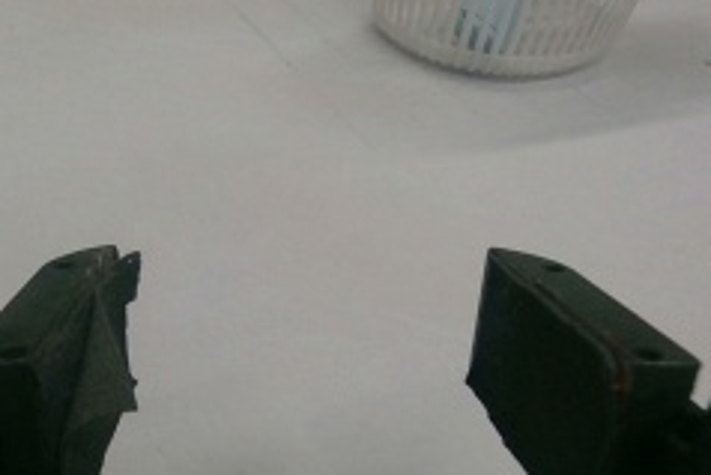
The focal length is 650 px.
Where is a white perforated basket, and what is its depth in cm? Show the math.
Pixel: (503, 28)
Edges: (380, 28), (619, 28)
Size in pixels = 619 - 380 = 239 px
True size: about 10.9 cm
Distance = focal length * true size / size in pixels = 650 * 10.9 / 239 = 29.6 cm
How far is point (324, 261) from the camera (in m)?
0.20
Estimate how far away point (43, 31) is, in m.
0.29
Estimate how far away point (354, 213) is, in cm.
22.1
